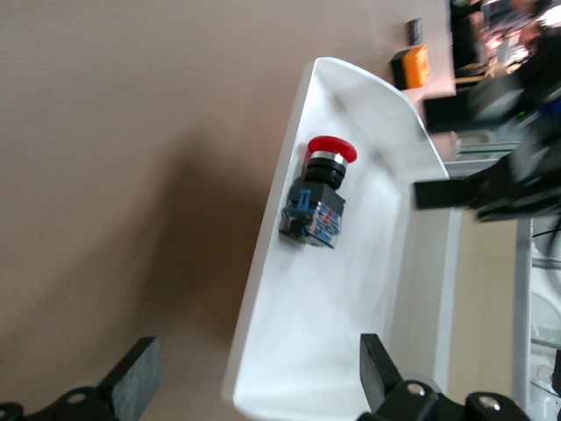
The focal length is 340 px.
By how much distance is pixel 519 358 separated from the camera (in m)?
0.302

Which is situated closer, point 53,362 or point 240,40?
point 53,362

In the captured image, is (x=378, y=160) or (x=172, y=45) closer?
(x=172, y=45)

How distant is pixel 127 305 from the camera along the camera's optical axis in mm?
303

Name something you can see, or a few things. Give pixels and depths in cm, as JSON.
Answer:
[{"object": "button", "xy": [320, 197], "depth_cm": 25.4}]

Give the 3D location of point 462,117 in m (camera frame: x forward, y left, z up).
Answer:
(0.285, -0.151, 0.081)

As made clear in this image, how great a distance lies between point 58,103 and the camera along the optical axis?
25.4cm

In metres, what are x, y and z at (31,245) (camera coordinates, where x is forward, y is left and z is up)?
(0.243, 0.182, -0.022)

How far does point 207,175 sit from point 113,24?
0.159 m

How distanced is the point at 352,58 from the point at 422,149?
0.371 meters

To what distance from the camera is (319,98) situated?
29.4cm

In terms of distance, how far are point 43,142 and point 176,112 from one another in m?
0.124

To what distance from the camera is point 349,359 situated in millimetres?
321

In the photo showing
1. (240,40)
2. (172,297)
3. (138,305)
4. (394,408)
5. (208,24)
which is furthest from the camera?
(240,40)

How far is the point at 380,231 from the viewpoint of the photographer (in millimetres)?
368

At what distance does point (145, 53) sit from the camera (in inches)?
12.11

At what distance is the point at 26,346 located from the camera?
0.243 meters

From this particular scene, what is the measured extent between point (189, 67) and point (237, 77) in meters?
0.069
